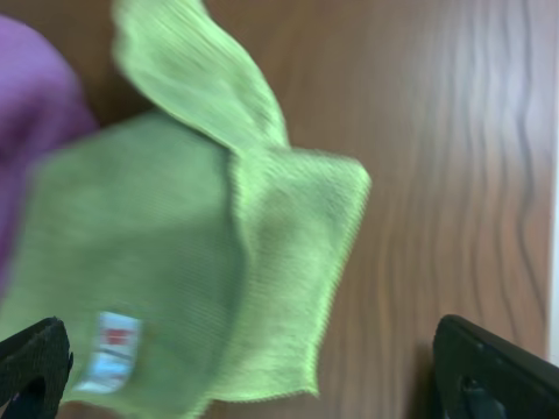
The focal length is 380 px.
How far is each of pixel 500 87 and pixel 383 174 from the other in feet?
0.398

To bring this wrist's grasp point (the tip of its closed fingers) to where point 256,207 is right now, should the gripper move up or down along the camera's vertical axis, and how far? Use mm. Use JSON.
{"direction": "up", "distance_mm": 35}

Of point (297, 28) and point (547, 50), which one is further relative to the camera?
point (547, 50)

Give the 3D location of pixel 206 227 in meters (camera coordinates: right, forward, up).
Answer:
(-0.035, 0.180, -0.009)

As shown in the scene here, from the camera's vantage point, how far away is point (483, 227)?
24.6cm

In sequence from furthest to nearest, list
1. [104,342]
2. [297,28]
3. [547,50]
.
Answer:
1. [547,50]
2. [297,28]
3. [104,342]

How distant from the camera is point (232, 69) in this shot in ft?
0.721

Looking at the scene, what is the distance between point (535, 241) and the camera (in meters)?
0.248

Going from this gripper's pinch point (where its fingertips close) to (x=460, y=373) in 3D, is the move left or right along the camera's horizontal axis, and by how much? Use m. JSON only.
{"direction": "right", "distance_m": 0.049}

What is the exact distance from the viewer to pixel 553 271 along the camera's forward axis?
24.2 cm

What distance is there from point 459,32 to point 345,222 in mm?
211

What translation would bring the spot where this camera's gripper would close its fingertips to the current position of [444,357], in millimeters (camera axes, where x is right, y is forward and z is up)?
(49, 1, -2)

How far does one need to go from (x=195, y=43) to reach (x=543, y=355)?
0.861ft

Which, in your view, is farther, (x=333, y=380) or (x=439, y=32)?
(x=439, y=32)

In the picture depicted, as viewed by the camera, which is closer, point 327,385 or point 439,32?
point 327,385

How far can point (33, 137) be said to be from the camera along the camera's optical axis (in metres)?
0.185

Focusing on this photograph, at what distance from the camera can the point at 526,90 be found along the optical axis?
292 millimetres

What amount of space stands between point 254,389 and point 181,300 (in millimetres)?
57

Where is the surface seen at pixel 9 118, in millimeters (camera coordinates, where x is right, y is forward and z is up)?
(-140, 182, 47)

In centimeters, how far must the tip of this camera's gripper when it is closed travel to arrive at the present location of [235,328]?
8.4

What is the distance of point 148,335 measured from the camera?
0.180 meters

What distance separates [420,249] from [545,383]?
173mm

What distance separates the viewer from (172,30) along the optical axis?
0.202m

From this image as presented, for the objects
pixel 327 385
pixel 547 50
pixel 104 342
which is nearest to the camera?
pixel 104 342

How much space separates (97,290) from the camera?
7.22 inches

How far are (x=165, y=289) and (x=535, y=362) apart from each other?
151 mm

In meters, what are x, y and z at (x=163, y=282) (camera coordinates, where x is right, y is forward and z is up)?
(-0.058, 0.183, -0.036)
